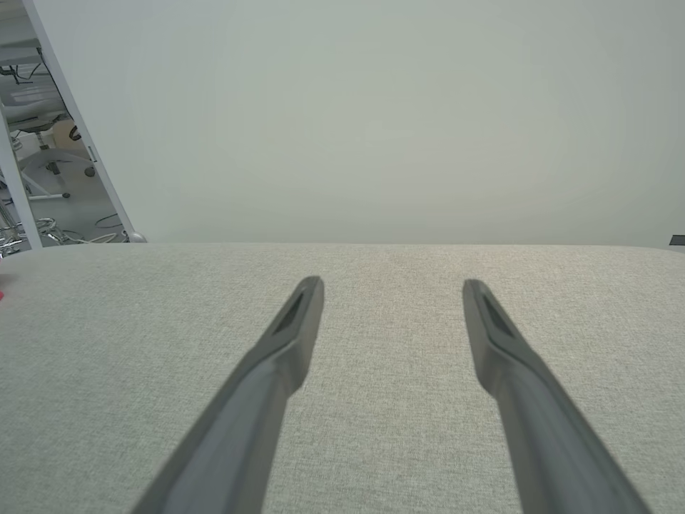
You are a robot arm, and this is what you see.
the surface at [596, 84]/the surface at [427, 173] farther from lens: the surface at [427, 173]
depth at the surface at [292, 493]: 0.207 m
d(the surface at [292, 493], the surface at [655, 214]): 0.664 m
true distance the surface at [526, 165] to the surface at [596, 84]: 0.144 m
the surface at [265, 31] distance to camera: 0.559 m
